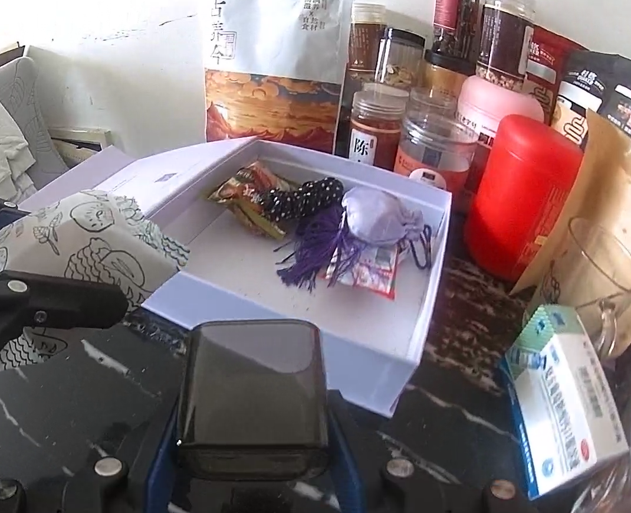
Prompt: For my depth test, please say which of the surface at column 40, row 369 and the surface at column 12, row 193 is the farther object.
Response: The surface at column 12, row 193.

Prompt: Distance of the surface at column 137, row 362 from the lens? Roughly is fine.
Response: 231mm.

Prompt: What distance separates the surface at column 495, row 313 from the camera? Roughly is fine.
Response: 313mm.

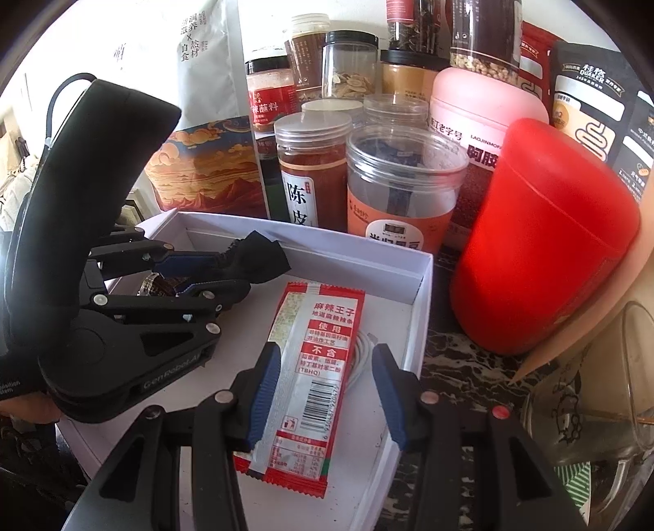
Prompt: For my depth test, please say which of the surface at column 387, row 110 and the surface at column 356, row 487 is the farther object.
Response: The surface at column 387, row 110.

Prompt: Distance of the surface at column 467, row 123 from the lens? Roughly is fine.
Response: 131mm.

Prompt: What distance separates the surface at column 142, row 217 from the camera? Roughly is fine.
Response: 677mm.

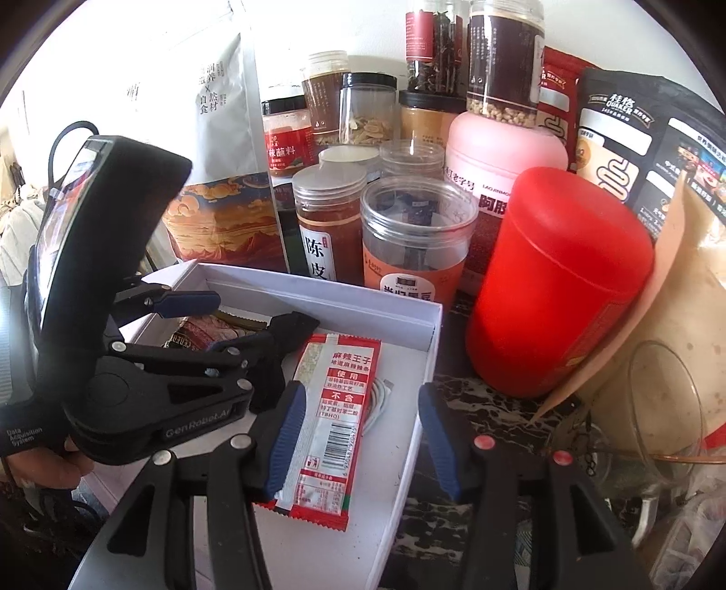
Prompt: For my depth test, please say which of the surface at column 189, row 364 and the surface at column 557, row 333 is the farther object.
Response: The surface at column 557, row 333.

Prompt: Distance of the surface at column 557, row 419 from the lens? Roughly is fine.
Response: 177mm.

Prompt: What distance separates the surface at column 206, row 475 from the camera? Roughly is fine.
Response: 63mm.

